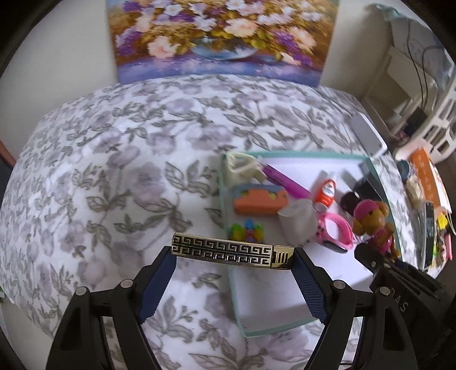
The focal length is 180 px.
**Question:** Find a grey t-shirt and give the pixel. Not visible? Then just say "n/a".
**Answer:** n/a

